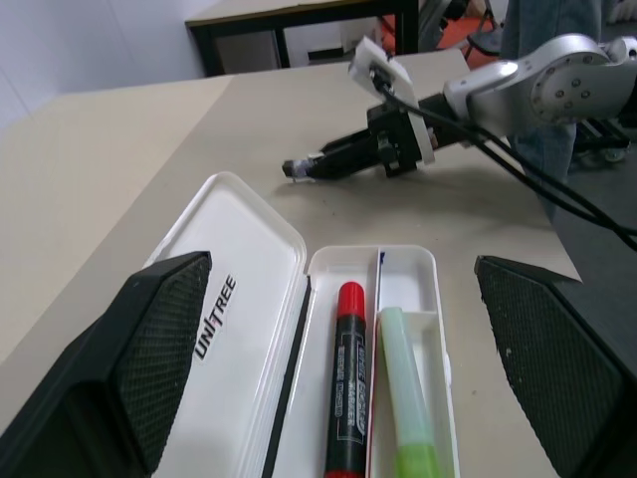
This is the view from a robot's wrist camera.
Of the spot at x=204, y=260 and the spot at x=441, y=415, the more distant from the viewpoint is the spot at x=441, y=415.
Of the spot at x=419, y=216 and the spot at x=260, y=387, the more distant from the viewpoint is the spot at x=419, y=216.
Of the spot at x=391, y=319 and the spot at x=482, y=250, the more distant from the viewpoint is the spot at x=482, y=250.
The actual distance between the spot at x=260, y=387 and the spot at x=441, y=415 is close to nine centimetres.
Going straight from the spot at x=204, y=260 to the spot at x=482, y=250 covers twenty-four centimetres.
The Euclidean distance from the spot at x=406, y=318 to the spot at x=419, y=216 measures twelve centimetres.
